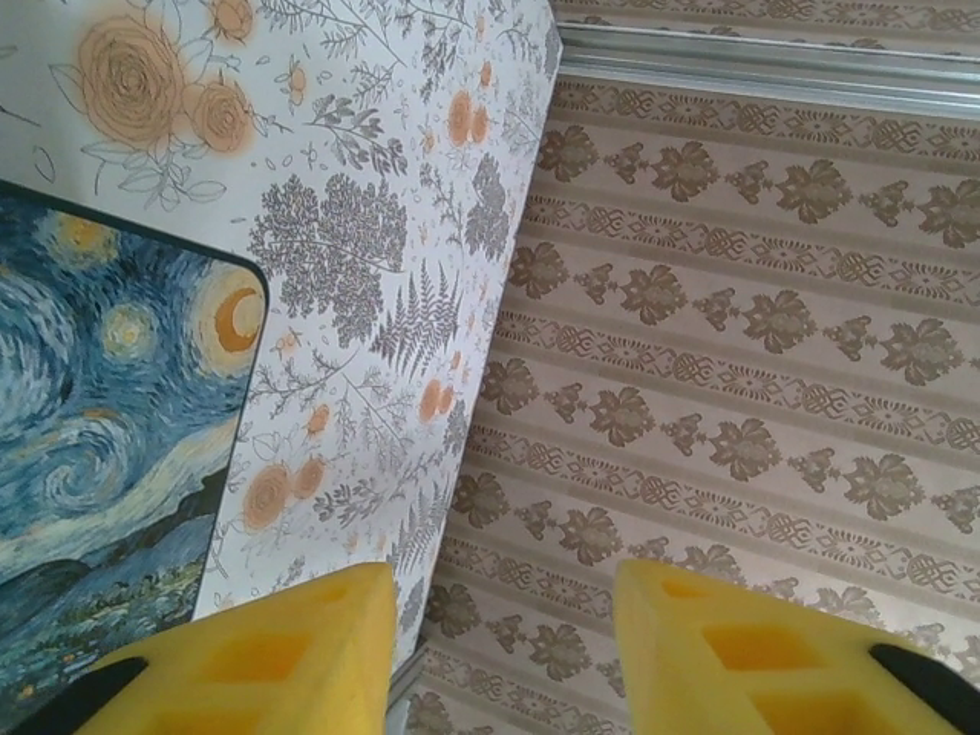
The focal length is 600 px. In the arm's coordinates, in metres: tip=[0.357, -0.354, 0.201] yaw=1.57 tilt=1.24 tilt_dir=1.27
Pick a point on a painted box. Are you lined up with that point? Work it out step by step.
Painted box: pixel (107, 446)
Spot straight below the gripper: (14, 425)
Offset right in the image ~ 0.013 m
Offset up in the image ~ -0.021 m
Image right, in the arm's axes = (cos(yaw), sin(yaw)) = (cos(1.57), sin(1.57)) = (0.001, 1.000)
Image up, in the arm's axes = (-sin(yaw), cos(yaw)) = (-1.000, 0.001)
Move = offset right * image right + offset up * image up = 0.013 * (0.001, 1.000) + (-0.021) * (-1.000, 0.001) = (0.021, 0.013) m
New position = tip + move = (0.357, -0.354) + (0.021, 0.013) = (0.378, -0.341) m
Length of the move = sqrt(0.021**2 + 0.013**2) = 0.025 m
Lined up (within 0.02 m)? 0.025 >= 0.02, so no
